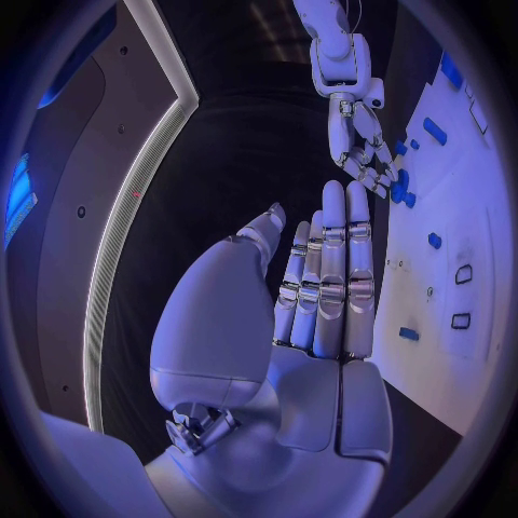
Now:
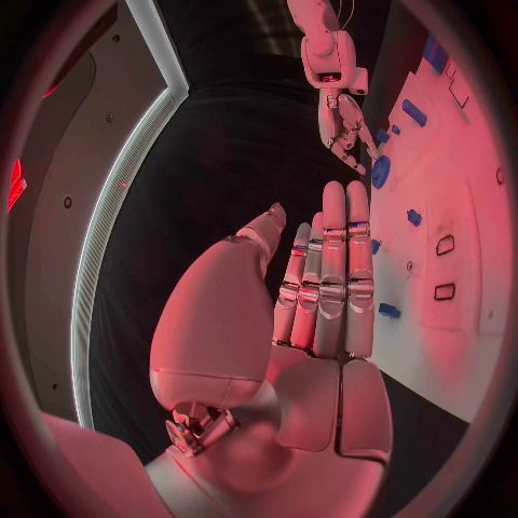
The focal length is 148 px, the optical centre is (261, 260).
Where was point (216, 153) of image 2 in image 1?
[228, 164]
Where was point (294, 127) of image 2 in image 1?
[306, 136]
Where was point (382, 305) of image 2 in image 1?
[402, 329]
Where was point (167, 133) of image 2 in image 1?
[179, 143]
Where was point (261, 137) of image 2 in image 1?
[273, 147]
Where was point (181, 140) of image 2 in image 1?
[193, 151]
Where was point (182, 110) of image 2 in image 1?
[193, 120]
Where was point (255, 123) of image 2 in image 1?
[266, 132]
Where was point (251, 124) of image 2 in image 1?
[263, 133]
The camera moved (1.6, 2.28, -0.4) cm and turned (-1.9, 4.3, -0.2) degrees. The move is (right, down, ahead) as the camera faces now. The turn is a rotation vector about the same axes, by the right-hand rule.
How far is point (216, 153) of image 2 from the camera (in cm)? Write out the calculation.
Same point in image 1: (228, 164)
Lens distortion: too large to triangulate
Depth by eye: about 72.8 cm
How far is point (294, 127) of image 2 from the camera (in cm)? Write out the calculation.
Same point in image 1: (306, 136)
Lens distortion: too large to triangulate
Depth by eye: about 72.6 cm
